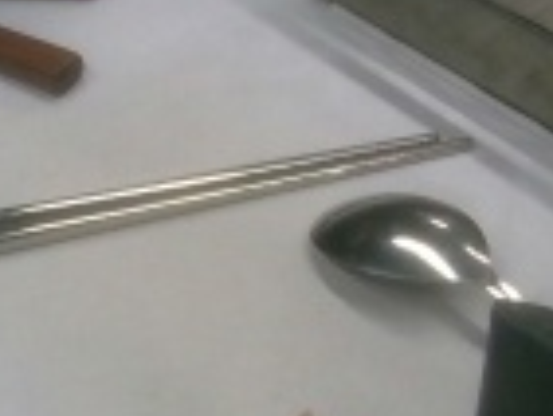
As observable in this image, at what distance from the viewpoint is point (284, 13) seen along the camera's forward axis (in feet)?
1.072

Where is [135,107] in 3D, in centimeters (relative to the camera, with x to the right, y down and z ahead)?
(-4.8, -3.3, 28.7)

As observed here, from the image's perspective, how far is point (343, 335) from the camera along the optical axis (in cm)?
22.6

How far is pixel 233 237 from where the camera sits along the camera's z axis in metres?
0.248

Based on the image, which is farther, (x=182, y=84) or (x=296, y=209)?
(x=182, y=84)

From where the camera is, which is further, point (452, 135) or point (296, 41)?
point (296, 41)

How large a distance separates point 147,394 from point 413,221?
0.287 ft

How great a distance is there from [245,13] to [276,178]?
0.088m

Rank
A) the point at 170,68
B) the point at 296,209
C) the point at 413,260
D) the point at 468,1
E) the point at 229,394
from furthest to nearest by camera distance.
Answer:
1. the point at 170,68
2. the point at 468,1
3. the point at 296,209
4. the point at 413,260
5. the point at 229,394

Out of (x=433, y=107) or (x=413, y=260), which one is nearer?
(x=413, y=260)

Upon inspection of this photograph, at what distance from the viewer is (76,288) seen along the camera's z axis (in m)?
0.232

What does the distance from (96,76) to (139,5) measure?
0.044 m

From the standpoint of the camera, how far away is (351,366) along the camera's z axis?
0.219m

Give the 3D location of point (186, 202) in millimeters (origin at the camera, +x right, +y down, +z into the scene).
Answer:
(-28, -2, 257)

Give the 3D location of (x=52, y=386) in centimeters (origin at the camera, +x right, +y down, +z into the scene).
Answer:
(-5.7, 4.5, 20.9)

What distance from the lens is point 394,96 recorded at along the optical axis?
295mm

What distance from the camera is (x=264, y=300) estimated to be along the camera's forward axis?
0.233 meters

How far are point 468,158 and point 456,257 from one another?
0.164 feet

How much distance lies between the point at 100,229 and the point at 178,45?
0.302 feet

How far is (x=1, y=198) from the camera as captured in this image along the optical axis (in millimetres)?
256

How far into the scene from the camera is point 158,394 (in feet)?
0.688

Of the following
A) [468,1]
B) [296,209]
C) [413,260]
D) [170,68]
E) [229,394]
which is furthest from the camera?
[170,68]
